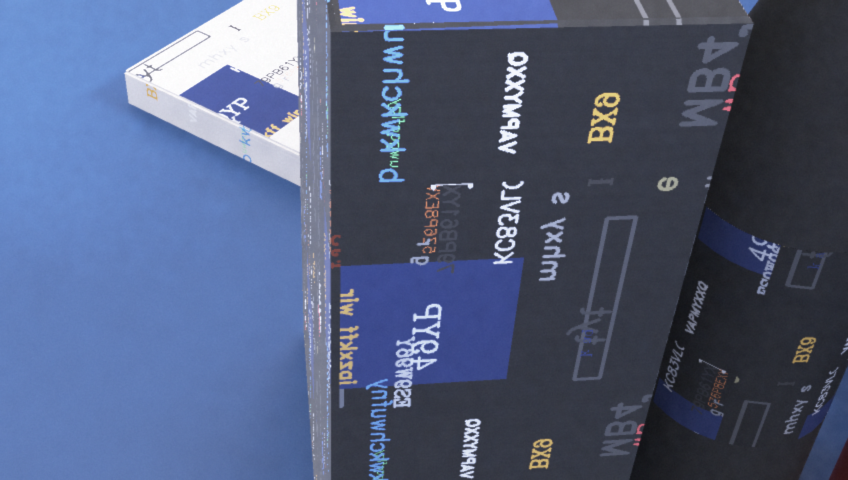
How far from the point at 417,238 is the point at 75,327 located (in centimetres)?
24.7

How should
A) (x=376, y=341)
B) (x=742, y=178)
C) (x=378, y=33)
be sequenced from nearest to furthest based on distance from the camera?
(x=378, y=33) < (x=376, y=341) < (x=742, y=178)

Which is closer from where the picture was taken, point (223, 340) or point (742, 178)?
point (742, 178)

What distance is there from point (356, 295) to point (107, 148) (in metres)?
0.313

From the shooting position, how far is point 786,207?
0.917 feet

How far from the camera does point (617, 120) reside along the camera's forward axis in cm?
18.7

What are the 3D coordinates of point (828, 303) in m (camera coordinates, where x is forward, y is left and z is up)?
(0.298, -0.104, -0.016)

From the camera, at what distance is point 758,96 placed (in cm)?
27.4

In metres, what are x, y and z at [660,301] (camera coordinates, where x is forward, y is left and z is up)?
(0.216, -0.044, -0.011)

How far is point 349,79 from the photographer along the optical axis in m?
0.175

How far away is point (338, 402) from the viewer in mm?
224

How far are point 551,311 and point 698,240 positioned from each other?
0.335 feet

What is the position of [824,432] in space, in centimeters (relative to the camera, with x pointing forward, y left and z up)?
(39.2, -13.5, -6.5)

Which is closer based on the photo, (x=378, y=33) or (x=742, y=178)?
(x=378, y=33)

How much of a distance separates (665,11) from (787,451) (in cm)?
20.1

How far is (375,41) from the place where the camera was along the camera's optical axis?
17.2 cm

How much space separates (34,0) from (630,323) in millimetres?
448

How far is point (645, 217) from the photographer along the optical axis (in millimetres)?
202

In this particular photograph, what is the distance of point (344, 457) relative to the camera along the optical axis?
235mm

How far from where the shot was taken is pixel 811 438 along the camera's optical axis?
345mm

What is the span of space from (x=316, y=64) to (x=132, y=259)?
241 mm

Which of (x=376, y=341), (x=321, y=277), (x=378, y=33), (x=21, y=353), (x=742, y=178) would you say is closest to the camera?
(x=378, y=33)

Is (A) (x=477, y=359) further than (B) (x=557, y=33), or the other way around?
(A) (x=477, y=359)
